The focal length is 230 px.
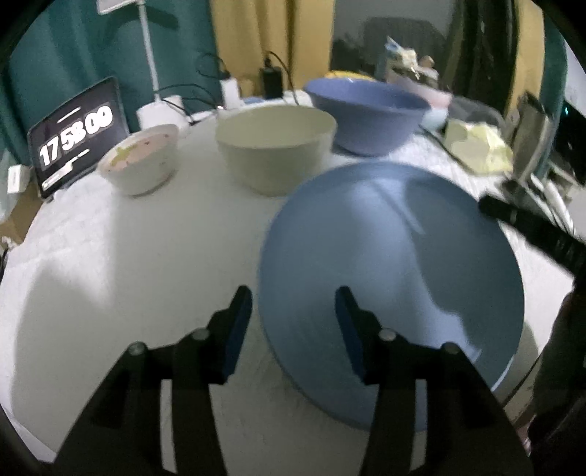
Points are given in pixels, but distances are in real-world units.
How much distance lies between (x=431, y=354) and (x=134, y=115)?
556 millimetres

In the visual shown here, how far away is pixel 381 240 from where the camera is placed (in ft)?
0.52

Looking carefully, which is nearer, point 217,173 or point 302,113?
point 302,113

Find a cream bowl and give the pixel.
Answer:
(275, 147)

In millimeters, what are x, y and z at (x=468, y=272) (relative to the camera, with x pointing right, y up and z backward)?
(141, -29, -136)

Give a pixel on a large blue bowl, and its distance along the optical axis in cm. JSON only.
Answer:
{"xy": [366, 115], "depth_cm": 19.0}

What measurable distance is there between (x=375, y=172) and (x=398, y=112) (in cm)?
7.7

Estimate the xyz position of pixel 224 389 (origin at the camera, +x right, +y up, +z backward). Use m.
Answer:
(-0.041, -0.095, -0.110)

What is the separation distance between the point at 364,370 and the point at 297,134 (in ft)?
0.80

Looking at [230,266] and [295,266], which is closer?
[295,266]

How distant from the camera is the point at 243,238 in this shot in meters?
0.19

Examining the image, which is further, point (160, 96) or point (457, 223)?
point (160, 96)

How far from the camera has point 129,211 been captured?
0.21m

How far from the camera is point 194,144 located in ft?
1.03

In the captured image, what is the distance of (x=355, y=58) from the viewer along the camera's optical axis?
21.98 inches

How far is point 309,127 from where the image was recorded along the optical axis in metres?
0.23

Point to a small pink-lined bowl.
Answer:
(141, 157)

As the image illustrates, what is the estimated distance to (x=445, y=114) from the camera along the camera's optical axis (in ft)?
0.87

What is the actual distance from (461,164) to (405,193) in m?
0.20

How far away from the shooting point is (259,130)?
0.24 m
